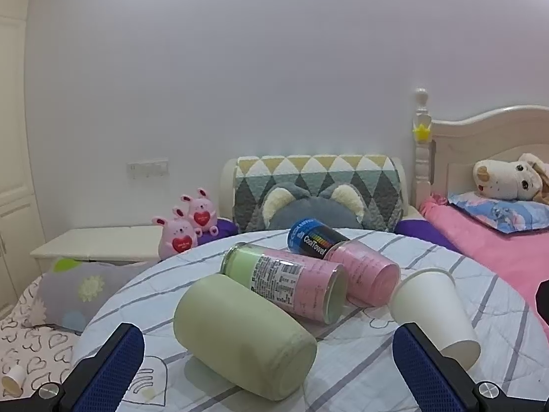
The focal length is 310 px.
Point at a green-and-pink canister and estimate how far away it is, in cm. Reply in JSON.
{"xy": [288, 281], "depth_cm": 30.1}
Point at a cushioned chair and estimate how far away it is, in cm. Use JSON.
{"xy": [318, 199], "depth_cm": 104.7}
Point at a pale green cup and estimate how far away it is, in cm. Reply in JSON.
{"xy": [241, 338], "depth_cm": 21.1}
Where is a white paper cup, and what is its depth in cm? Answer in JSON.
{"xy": [435, 313], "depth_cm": 21.6}
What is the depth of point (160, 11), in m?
1.118
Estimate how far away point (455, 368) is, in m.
0.074
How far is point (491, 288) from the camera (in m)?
0.325
